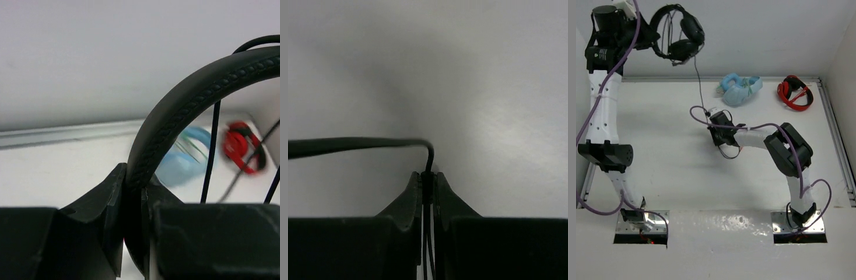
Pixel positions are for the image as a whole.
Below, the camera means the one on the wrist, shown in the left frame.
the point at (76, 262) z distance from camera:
2.0in
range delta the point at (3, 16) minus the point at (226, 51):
-9.2in
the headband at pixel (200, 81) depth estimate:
3.7in
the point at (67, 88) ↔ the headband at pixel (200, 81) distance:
19.5in
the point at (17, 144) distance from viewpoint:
22.9in
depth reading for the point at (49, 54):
17.3in
